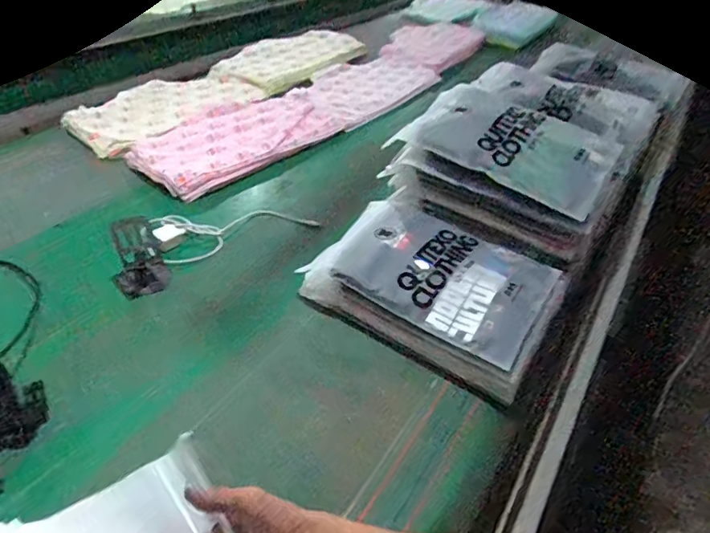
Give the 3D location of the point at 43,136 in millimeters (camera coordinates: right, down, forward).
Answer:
(-713, -299, 1153)

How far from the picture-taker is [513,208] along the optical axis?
79.6 centimetres

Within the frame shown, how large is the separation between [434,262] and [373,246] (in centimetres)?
9.9

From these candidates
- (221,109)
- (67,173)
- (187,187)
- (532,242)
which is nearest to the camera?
(532,242)

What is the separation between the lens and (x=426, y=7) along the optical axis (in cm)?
221.5

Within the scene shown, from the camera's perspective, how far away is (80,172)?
109.0 centimetres

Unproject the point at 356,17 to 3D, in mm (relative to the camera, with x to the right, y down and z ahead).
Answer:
(6, -1220, 2462)

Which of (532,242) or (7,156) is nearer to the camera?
(532,242)

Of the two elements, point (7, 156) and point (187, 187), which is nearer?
point (187, 187)

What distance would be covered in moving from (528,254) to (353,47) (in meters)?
1.09

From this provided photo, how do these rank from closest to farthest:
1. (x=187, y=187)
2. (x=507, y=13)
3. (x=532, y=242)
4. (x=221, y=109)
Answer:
(x=532, y=242) → (x=187, y=187) → (x=221, y=109) → (x=507, y=13)

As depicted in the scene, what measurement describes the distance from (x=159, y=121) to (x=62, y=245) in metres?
0.50

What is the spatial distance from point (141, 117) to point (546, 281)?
987mm

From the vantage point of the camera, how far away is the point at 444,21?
209.8 cm

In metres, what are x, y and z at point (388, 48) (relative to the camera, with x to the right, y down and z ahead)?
(0.111, -0.727, 1.677)

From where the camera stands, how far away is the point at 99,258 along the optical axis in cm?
82.0

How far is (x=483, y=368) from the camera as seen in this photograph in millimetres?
673

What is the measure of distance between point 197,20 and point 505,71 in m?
1.76

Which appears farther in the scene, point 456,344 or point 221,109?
point 221,109

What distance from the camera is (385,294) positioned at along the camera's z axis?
0.72m

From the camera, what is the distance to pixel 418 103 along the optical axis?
1.47 meters

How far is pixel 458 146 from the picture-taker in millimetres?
821

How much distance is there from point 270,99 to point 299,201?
433 millimetres
